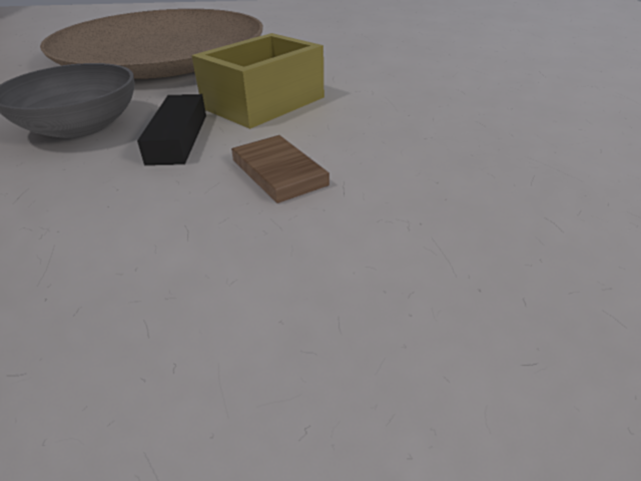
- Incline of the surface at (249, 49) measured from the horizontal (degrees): 90
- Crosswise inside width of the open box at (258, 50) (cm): 5.5
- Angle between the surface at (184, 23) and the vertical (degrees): 60
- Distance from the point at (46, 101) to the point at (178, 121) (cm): 15.4
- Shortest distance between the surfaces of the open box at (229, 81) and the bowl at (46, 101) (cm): 5.3
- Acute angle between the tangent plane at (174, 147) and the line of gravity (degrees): 0
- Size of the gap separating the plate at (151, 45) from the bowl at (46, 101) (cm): 3.1
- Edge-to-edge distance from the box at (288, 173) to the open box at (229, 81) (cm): 4.7
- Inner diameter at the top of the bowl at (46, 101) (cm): 10.7
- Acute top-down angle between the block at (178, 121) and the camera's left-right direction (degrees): 89
